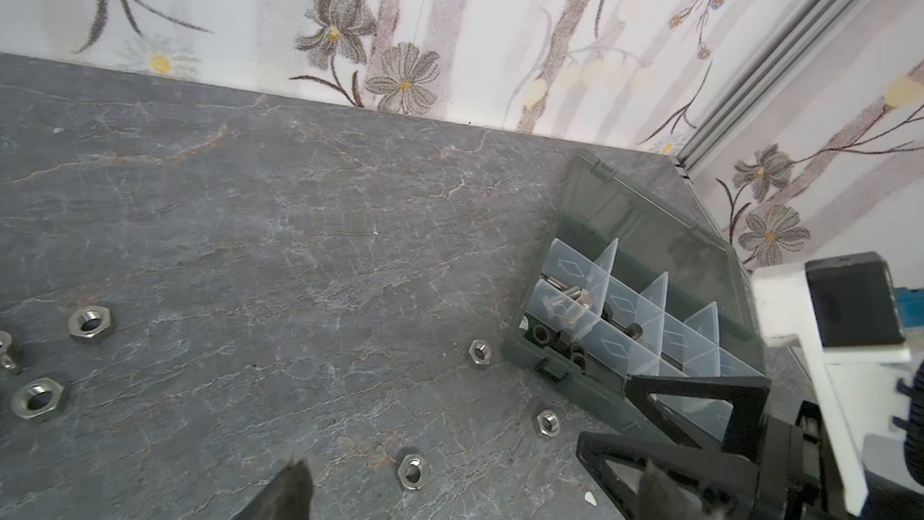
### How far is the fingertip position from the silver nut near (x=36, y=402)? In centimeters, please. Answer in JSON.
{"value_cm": 34.8}

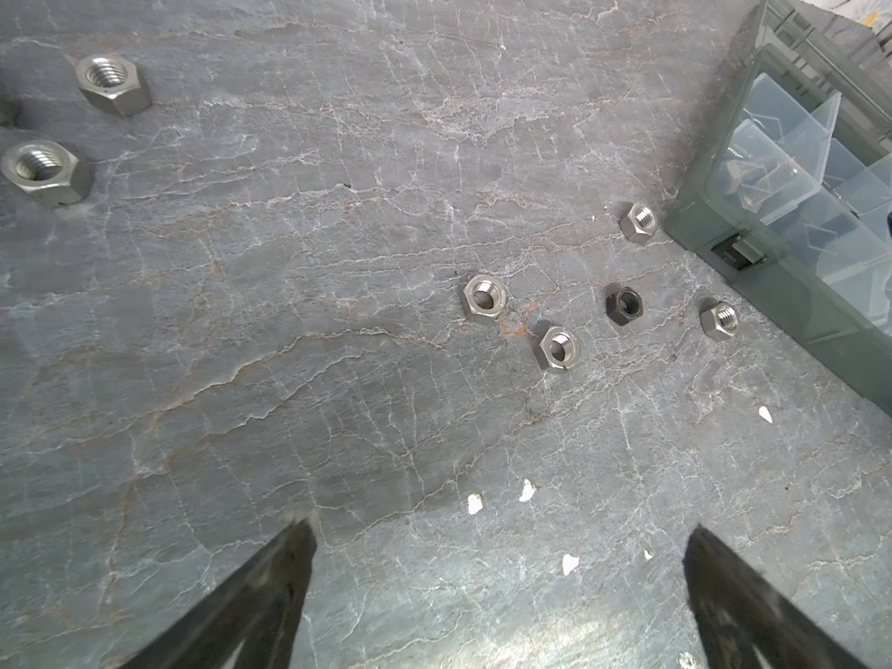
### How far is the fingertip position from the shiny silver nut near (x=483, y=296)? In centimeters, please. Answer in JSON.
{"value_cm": 14.9}

